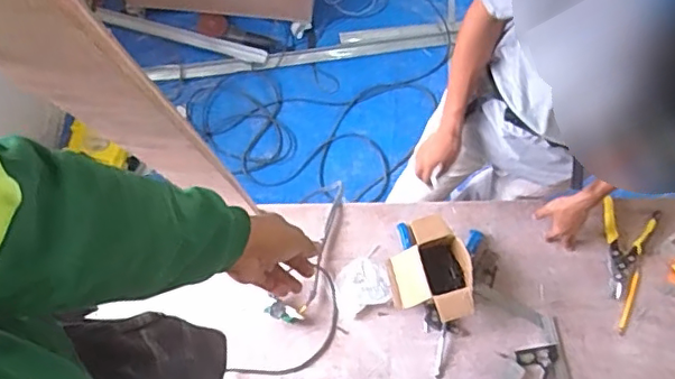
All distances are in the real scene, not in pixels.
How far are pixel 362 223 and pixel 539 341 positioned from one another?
0.465 m

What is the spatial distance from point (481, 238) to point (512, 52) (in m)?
0.451

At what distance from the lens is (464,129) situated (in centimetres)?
130.4

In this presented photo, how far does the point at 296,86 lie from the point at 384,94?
31.5cm

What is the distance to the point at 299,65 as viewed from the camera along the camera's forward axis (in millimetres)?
2257

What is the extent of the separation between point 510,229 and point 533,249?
6.7 centimetres

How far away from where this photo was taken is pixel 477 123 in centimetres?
129.3

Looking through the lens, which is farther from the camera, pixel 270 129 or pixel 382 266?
pixel 270 129

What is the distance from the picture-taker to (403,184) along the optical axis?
1831 mm

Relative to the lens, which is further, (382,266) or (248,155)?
(248,155)

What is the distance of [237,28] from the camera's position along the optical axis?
7.226 ft

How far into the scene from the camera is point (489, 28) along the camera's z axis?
1120 millimetres

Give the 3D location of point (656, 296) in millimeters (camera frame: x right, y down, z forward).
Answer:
(708, 238, 1389)

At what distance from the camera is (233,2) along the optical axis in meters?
2.128

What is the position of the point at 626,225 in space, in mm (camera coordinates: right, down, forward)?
(662, 84, 1437)

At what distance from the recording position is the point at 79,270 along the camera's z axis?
0.378 meters

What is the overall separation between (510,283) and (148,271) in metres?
1.093

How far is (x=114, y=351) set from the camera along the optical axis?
1.897ft

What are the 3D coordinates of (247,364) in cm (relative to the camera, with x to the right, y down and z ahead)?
(-19.4, 37.6, 134.3)

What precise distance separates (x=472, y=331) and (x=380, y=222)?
12.39 inches

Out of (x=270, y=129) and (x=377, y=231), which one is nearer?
(x=377, y=231)
